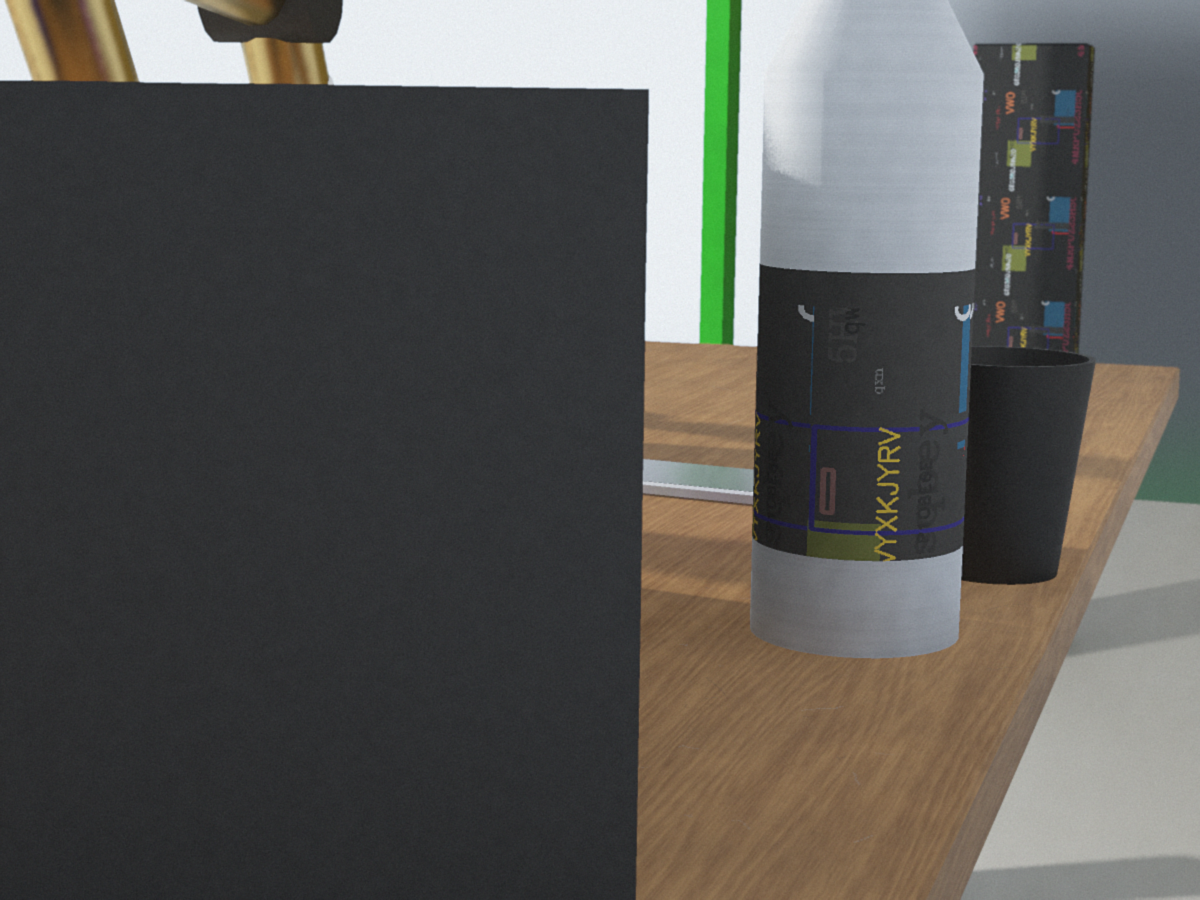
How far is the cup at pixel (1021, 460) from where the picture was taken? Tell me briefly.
Depth: 901 mm.
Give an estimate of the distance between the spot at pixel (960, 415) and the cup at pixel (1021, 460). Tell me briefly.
Approximately 121 mm.
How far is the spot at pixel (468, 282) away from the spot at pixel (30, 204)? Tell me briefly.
Straight line: 114 mm.
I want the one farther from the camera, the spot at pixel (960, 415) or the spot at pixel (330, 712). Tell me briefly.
The spot at pixel (960, 415) lies farther out.
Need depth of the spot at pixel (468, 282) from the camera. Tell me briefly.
Approximately 509 mm.
